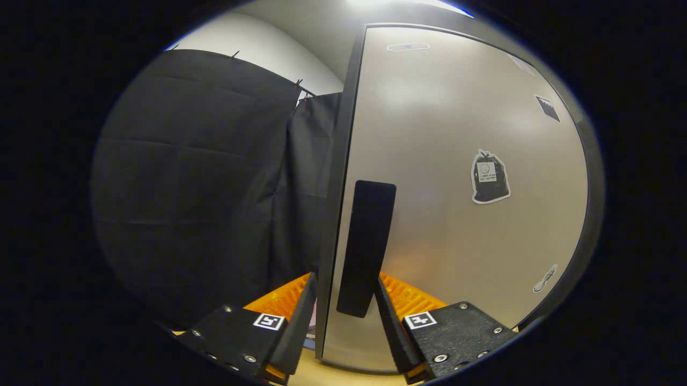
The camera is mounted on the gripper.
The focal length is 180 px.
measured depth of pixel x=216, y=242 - 47.3 cm
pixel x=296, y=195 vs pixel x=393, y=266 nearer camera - Pixel x=393, y=266
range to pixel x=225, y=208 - 51.2 cm
